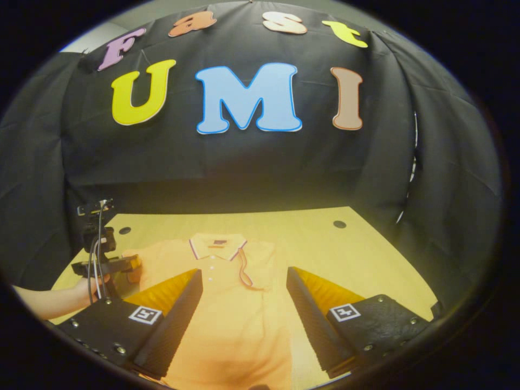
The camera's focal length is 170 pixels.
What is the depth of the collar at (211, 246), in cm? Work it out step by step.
Actual span ≈ 15.3 cm
Edges: (190, 246), (241, 247)
Apparent span = √((241 - 190)² + (247 - 246)²) = 51 px
Depth = focal length × actual span / apparent span = 170 × 15.3 / 51 = 51.0 cm
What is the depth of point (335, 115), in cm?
49.0
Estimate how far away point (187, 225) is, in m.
0.61
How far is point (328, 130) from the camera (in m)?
0.53
